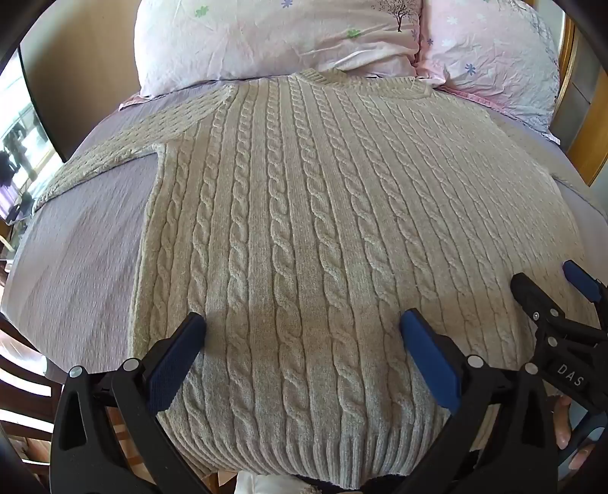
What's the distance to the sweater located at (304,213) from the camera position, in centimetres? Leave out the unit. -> 14.3
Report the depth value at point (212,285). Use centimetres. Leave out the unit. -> 11.8
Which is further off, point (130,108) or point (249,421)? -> point (130,108)
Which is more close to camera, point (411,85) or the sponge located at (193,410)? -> No sponge visible
